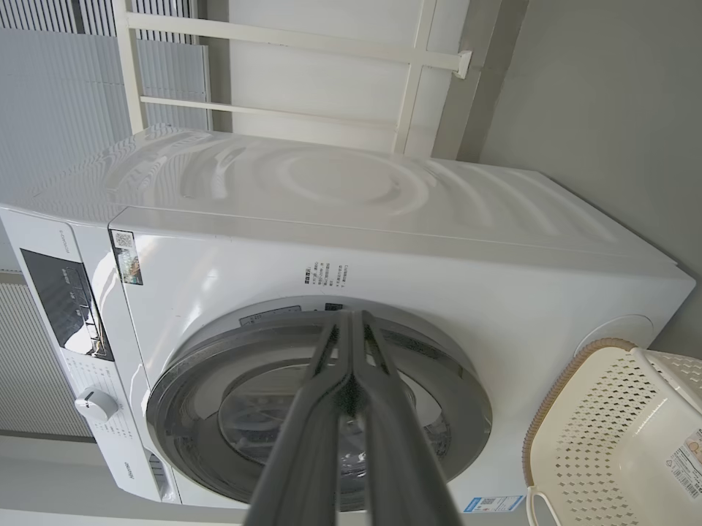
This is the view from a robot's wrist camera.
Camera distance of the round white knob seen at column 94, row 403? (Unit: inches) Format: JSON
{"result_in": 20.1}
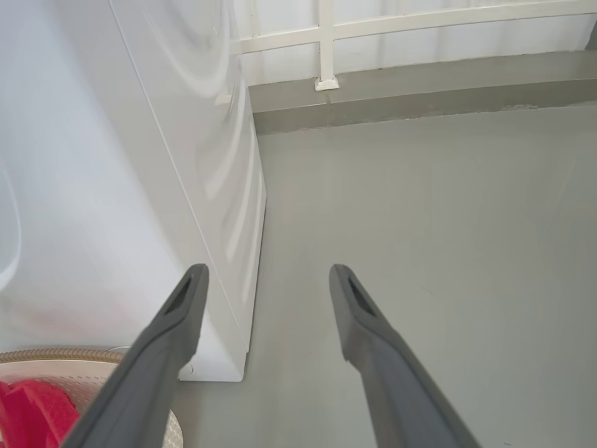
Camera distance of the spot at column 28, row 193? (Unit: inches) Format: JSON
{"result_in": 6.8}
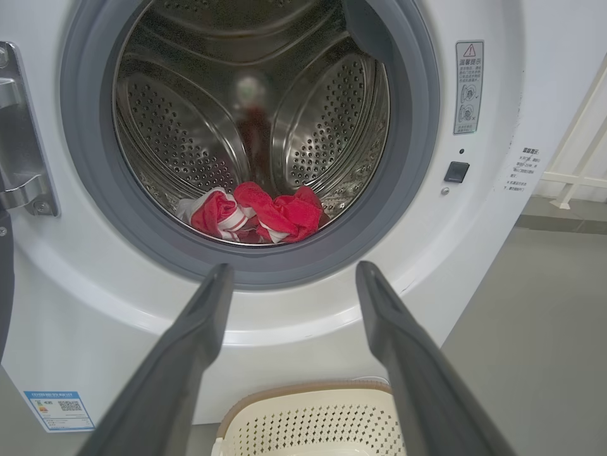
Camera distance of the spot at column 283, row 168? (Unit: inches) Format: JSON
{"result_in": 26.5}
